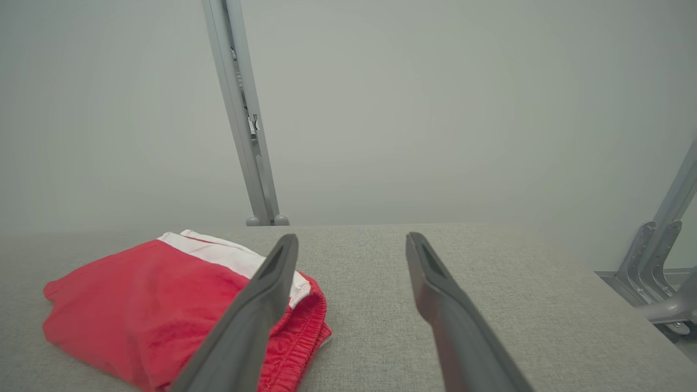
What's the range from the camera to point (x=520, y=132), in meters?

It's 0.579 meters away.

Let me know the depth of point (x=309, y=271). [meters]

About 0.314 meters from the camera.

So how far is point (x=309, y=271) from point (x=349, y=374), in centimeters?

Straight line: 13.3 centimeters.

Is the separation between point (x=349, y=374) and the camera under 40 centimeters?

yes

